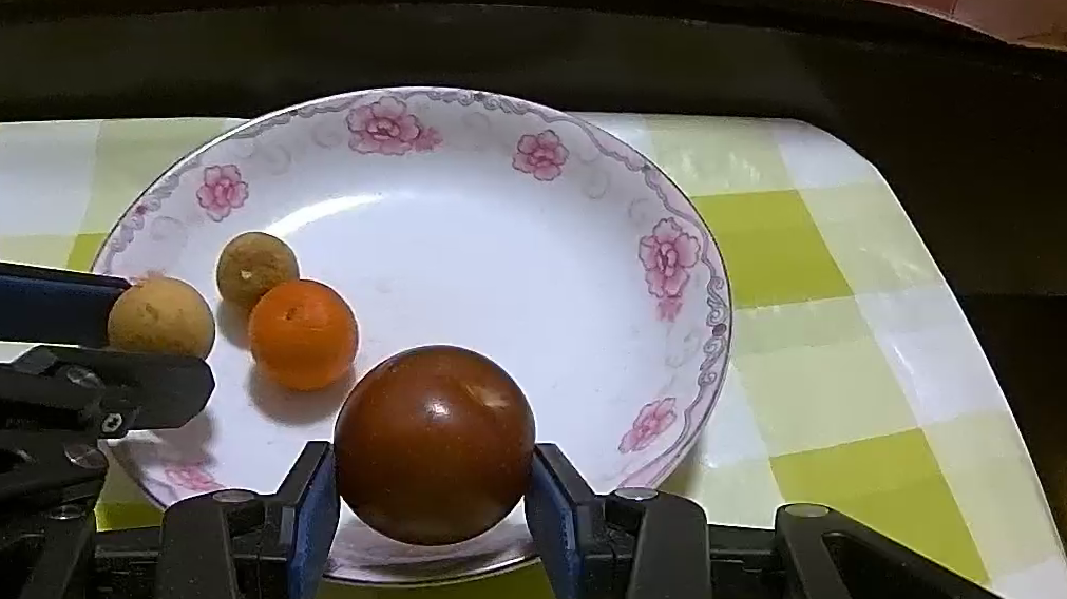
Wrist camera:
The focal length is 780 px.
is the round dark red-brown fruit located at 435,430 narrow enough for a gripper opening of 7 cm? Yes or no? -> yes
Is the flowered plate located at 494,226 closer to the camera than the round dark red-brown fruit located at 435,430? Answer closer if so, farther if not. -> farther
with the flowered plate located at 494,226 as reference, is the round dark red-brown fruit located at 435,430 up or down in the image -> down
